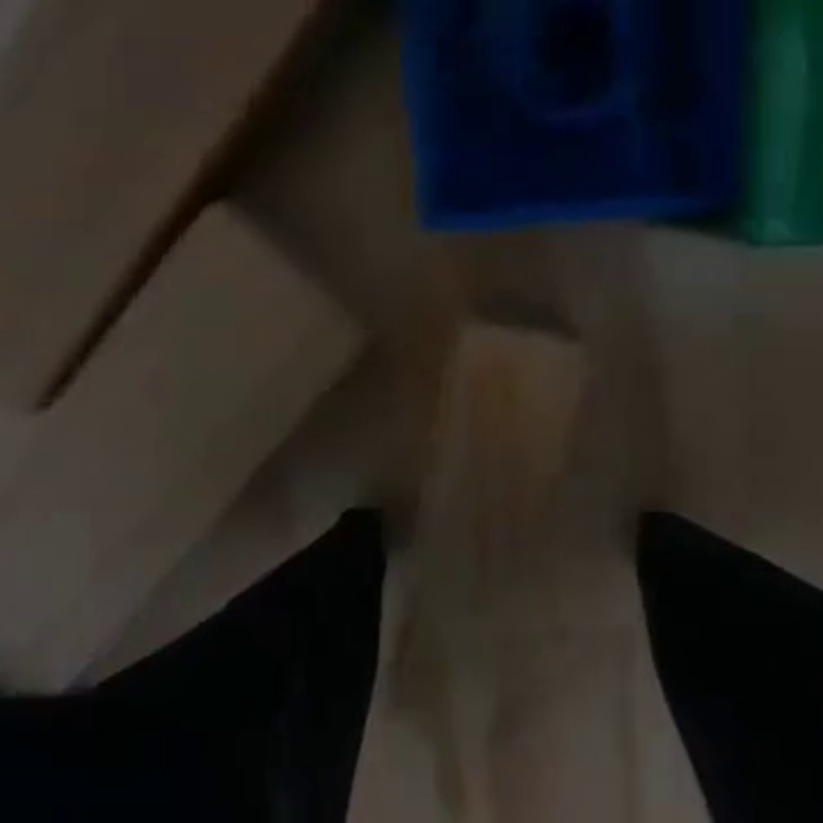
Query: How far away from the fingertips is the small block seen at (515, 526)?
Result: The gap is 0.4 centimeters.
